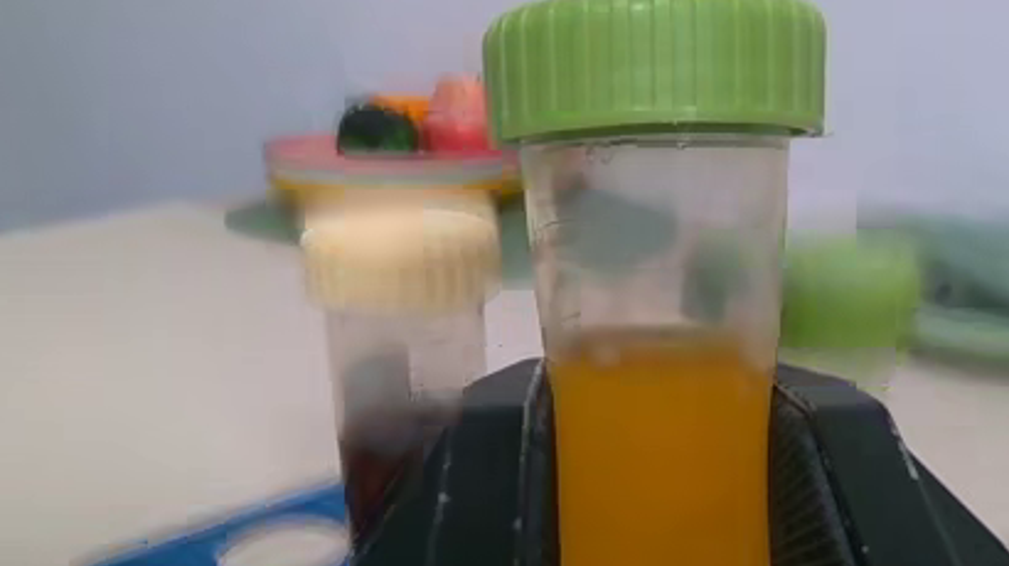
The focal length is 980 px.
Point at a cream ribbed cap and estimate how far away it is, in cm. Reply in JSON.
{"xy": [402, 257], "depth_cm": 15.4}
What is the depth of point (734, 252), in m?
0.085
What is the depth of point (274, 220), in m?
0.690
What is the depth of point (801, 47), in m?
0.082
